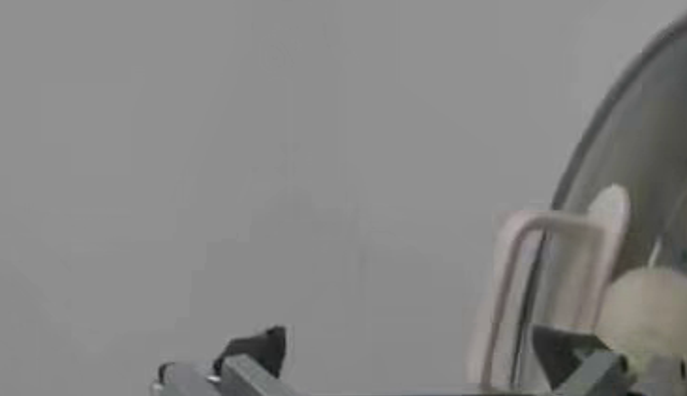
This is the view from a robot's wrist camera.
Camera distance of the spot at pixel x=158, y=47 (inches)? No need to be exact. 22
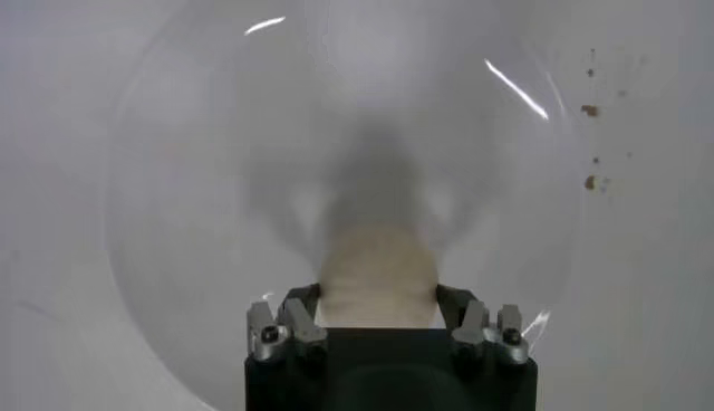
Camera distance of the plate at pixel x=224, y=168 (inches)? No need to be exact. 10
